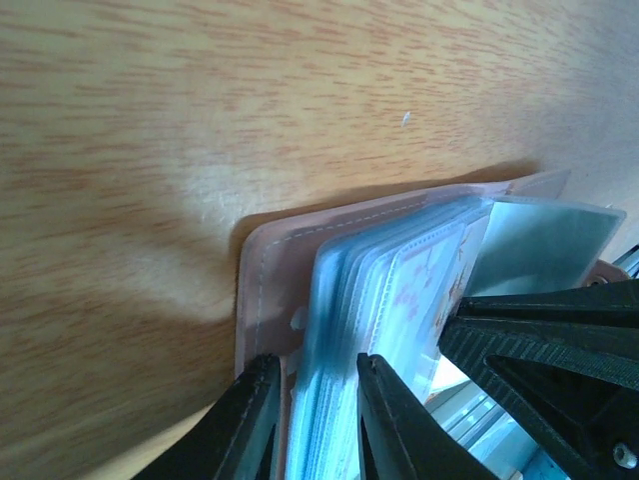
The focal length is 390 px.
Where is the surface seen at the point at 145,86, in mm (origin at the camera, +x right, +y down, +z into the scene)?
(-24, -21, 55)

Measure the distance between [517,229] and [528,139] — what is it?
3.6 cm

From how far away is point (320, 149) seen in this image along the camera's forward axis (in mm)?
81

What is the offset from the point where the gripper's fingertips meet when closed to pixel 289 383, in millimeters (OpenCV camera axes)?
(-7, 3, 2)

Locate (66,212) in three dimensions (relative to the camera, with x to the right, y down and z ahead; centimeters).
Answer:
(-3.6, -0.4, 5.5)

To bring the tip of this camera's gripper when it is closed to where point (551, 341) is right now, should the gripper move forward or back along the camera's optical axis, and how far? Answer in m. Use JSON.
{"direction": "forward", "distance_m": 0.023}

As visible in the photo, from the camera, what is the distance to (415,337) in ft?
0.383

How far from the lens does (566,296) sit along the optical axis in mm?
135

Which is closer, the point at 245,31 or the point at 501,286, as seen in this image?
the point at 245,31

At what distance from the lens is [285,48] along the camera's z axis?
2.62 inches

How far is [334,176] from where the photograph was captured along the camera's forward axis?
0.087 metres

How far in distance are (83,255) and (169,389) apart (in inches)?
1.48

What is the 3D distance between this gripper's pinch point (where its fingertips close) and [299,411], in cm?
1.1

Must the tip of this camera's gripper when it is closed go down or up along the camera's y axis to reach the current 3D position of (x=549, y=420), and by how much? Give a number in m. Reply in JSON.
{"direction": "down", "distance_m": 0.027}

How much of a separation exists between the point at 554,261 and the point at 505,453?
0.431 meters

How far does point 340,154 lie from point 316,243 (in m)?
0.020

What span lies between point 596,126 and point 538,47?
96mm

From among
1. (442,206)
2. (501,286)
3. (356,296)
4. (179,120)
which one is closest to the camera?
(179,120)

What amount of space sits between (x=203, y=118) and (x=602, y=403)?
15.4 centimetres

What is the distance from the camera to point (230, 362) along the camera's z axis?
9.1cm

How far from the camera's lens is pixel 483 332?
0.128 metres

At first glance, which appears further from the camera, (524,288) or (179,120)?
(524,288)

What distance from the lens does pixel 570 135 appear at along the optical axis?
0.172 meters

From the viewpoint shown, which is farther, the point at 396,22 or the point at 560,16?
the point at 560,16

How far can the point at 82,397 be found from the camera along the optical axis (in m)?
0.070

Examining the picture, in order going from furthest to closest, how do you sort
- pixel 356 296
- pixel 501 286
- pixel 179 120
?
pixel 501 286 > pixel 356 296 > pixel 179 120

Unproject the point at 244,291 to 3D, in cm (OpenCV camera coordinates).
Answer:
(-1.5, 1.1, 8.3)
